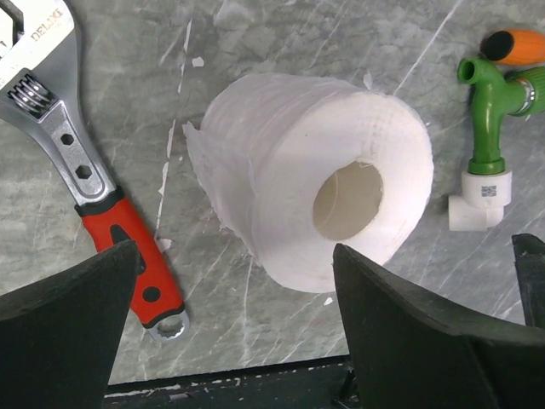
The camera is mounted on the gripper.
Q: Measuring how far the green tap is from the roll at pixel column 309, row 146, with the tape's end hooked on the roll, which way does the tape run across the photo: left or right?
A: right
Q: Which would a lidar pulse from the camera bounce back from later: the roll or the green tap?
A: the green tap
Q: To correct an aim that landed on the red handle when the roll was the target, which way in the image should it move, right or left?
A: right
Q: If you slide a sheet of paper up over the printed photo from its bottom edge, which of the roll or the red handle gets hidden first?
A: the red handle
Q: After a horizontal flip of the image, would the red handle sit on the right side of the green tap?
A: yes
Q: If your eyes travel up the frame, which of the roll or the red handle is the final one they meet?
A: the roll
